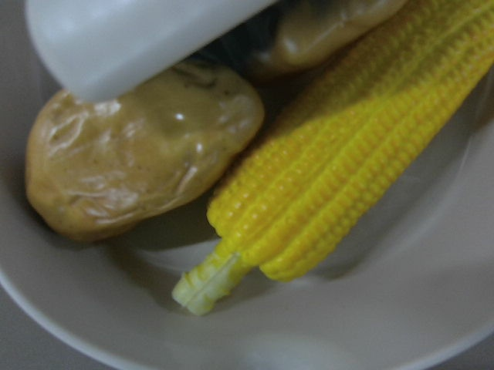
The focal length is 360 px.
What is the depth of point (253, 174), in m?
0.132
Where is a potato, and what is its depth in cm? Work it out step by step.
Pixel: (140, 154)
Edge pixels: (25, 178), (262, 122)
Apparent size = sqrt((262 - 25)^2 + (178 - 122)^2) = 244 px
True size ≈ 8.7 cm
Depth = focal length * true size / apparent size = 360 * 8.7 / 244 = 12.8 cm
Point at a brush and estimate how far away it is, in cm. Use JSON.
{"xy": [123, 39], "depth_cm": 9.4}
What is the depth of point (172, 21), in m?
0.091
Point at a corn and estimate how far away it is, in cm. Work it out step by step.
Pixel: (347, 170)
Edge pixels: (289, 109), (384, 193)
Apparent size = sqrt((384 - 289)^2 + (193 - 109)^2) = 127 px
True size ≈ 4.7 cm
Depth = focal length * true size / apparent size = 360 * 4.7 / 127 = 13.3 cm
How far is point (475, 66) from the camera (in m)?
0.127
